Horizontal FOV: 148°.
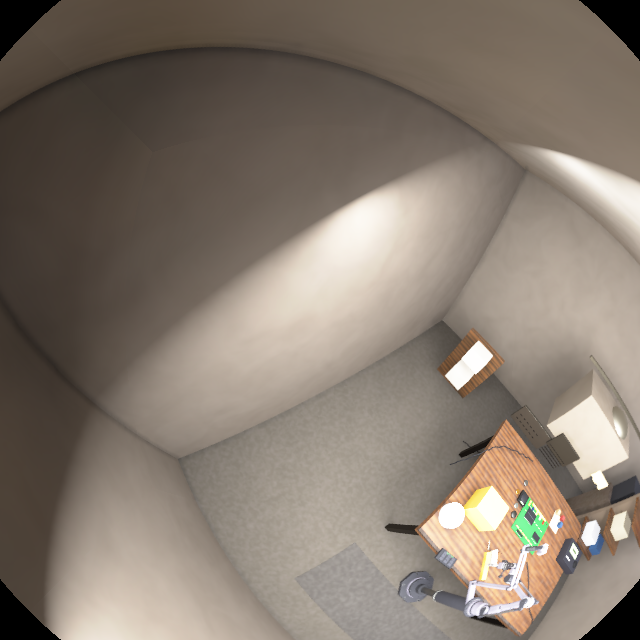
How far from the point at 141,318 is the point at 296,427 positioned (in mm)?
1929

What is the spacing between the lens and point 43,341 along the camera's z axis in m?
0.51

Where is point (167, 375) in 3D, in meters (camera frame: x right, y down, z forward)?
(-0.780, 0.284, 1.084)

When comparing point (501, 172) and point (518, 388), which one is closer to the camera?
point (501, 172)

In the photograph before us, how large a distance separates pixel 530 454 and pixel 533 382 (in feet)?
4.97

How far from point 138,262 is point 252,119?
1.885 ft

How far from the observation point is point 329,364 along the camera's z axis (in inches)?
85.64

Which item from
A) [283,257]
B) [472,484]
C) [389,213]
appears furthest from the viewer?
[472,484]

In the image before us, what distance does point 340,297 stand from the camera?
1.51 metres

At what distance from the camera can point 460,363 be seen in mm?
2530

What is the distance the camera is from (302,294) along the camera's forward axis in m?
1.28

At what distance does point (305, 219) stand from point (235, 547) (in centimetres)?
251.0

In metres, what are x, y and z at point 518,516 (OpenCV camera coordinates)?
(1.645, 1.628, 1.104)

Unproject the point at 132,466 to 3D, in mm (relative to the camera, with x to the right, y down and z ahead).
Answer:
(-1063, 831, 947)

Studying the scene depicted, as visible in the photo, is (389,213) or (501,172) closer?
(389,213)

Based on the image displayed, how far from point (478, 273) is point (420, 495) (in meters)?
2.88

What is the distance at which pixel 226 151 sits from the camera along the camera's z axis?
581mm

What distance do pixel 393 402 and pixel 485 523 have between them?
5.646ft

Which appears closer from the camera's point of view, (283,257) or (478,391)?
(283,257)

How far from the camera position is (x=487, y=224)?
2.15 meters

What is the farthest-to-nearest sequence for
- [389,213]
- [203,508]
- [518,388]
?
[518,388], [203,508], [389,213]

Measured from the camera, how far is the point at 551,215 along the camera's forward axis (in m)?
1.77

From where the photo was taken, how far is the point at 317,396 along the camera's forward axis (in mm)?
2590
